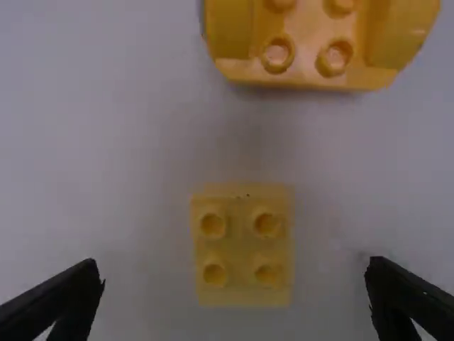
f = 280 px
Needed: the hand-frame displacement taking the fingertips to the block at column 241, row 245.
right by 0.2 centimetres, then up by 1.1 centimetres, then forward by 0.2 centimetres
